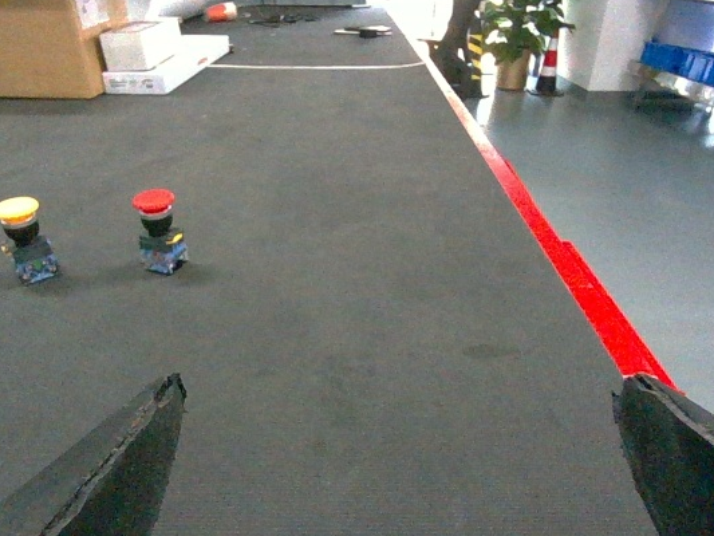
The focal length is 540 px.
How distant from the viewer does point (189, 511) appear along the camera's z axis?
0.32 metres

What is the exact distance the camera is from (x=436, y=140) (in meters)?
0.93

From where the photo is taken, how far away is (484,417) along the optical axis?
38.3 centimetres

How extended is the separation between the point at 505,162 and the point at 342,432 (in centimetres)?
61.4

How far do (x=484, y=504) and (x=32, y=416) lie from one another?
1.021ft

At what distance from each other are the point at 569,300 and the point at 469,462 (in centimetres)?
22.9

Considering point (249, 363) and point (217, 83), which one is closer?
point (249, 363)

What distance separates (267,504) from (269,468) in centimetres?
2.5

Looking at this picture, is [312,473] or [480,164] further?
[480,164]

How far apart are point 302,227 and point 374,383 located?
0.28m

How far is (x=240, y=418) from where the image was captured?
375 millimetres

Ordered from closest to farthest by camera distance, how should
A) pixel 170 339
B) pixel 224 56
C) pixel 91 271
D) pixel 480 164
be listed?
pixel 170 339 < pixel 91 271 < pixel 480 164 < pixel 224 56

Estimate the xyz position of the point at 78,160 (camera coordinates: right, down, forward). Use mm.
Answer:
(-433, -168, 826)

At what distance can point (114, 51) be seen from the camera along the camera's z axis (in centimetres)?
113.1

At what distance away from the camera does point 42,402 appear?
38.4 centimetres

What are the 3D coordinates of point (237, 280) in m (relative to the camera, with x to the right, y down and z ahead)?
(-0.118, 0.013, 0.529)

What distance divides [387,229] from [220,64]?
3.466 ft

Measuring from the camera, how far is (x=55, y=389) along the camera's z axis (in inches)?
15.60

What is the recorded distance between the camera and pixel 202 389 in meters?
0.40

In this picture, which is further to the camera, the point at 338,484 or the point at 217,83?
the point at 217,83

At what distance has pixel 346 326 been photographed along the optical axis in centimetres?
47.1

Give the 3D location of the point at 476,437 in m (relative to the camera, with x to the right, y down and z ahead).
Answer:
(0.081, 0.116, 0.367)

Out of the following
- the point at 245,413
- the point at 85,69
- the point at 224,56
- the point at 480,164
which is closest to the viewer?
the point at 245,413
